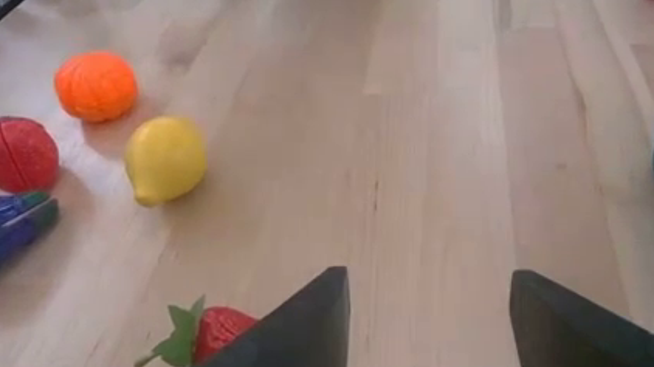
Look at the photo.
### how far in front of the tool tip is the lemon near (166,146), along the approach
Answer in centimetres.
17.7 centimetres.

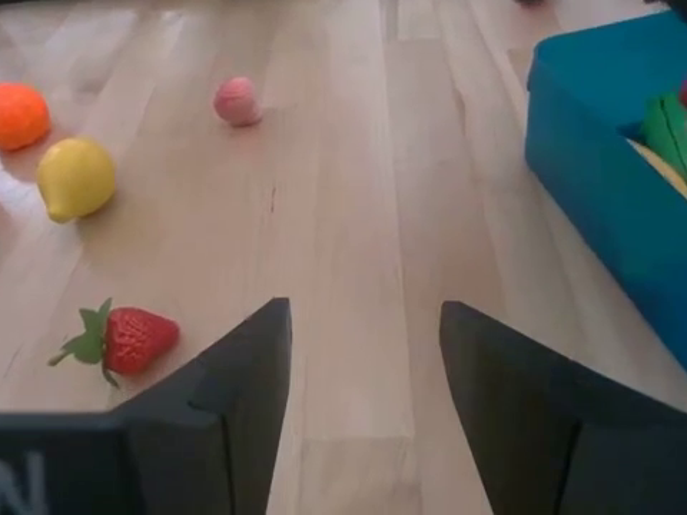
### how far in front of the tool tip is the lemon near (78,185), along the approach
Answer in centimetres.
17.5 centimetres.

